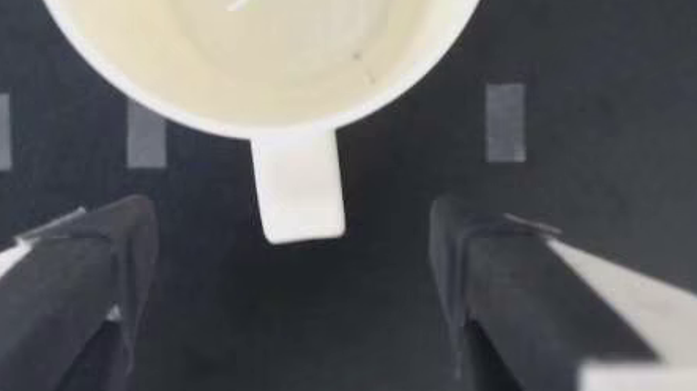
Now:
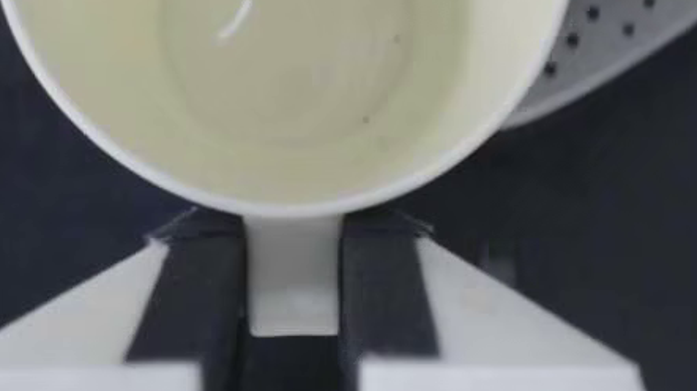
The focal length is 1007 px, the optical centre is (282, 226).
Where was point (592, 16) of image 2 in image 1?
out of view
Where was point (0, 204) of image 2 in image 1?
out of view
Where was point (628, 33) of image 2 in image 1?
out of view
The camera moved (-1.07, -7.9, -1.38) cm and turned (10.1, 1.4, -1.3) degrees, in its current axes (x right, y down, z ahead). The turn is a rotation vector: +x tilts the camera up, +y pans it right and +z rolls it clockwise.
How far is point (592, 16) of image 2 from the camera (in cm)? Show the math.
Match in image 1: out of view, so can't triangulate
Depth by eye ≈ 24.5 cm
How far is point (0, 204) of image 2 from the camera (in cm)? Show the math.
Match in image 1: out of view, so can't triangulate
Depth by eye ≈ 27.5 cm
